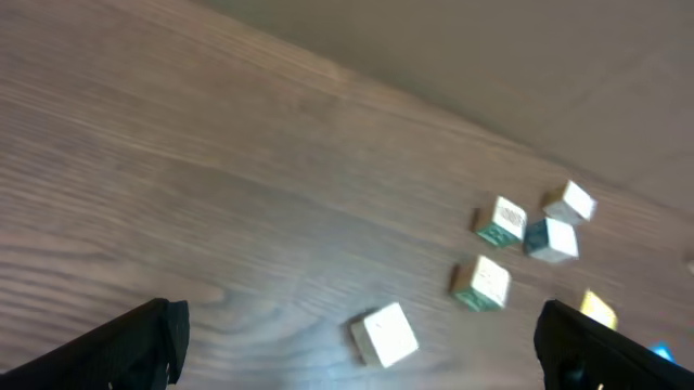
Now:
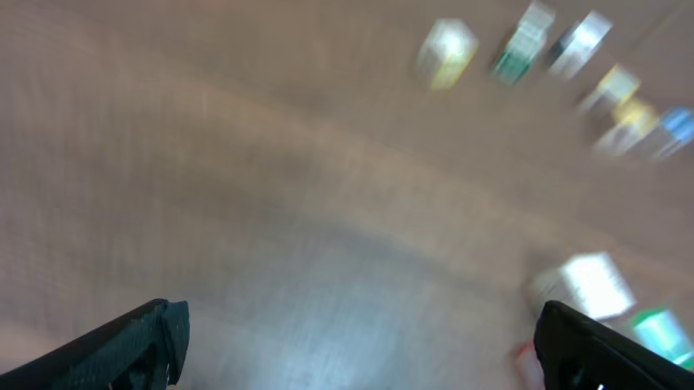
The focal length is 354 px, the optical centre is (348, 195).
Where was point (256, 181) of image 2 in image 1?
out of view
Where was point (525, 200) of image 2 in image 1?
out of view
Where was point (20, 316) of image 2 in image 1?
out of view
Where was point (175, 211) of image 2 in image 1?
out of view
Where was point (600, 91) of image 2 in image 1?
hidden
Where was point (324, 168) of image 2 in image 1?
out of view
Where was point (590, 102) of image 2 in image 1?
hidden
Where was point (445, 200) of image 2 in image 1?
out of view
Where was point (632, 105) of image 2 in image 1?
hidden
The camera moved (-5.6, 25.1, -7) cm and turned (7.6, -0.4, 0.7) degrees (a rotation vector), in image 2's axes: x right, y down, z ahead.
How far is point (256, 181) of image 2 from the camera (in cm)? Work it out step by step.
Match in image 1: out of view, so can't triangulate
Depth ≈ 19.1 cm
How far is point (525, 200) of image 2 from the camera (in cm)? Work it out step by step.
Match in image 1: out of view, so can't triangulate
Depth ≈ 25.0 cm
